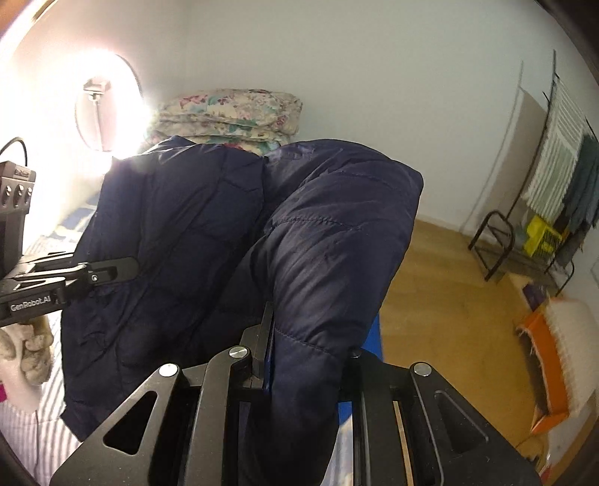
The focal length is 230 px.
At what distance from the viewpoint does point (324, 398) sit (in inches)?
2.84

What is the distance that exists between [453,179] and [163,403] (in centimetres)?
170.9

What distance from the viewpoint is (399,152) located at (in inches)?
47.15

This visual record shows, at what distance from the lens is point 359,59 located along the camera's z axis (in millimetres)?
862

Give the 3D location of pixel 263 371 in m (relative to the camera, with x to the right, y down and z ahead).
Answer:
(-0.011, 0.045, 0.074)

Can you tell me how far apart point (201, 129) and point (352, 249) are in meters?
0.877

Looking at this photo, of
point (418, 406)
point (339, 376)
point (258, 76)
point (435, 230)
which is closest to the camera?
point (418, 406)

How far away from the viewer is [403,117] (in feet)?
3.427

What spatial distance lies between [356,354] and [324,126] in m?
1.320

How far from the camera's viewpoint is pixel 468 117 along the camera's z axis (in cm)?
90.9

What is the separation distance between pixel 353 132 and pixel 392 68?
1.550ft

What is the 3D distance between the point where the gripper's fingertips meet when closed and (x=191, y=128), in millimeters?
880

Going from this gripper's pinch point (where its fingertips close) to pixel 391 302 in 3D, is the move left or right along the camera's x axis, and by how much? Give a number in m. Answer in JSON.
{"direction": "right", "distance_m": 0.424}

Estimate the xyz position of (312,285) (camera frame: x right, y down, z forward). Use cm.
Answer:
(0.8, 1.6, 9.7)

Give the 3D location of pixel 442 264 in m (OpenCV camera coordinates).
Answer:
(0.896, 0.100, 1.166)

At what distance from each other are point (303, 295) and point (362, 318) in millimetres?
27

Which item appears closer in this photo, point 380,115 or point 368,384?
point 368,384

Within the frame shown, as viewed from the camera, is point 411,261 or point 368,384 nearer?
point 368,384

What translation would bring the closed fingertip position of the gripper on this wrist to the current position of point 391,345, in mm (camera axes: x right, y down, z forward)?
(370, 337, 630)

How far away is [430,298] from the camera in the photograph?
96.4 centimetres

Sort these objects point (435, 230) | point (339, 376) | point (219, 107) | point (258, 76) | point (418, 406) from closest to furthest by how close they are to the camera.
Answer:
1. point (418, 406)
2. point (339, 376)
3. point (219, 107)
4. point (258, 76)
5. point (435, 230)

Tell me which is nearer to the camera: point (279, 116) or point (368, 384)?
point (368, 384)

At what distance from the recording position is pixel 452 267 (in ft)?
3.818

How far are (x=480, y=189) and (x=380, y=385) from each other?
180.7 centimetres

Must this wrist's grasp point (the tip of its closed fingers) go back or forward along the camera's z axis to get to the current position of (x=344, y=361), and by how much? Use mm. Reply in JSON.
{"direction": "back", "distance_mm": 50}

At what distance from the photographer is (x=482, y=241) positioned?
4.636 feet

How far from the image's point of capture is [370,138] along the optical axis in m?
1.175
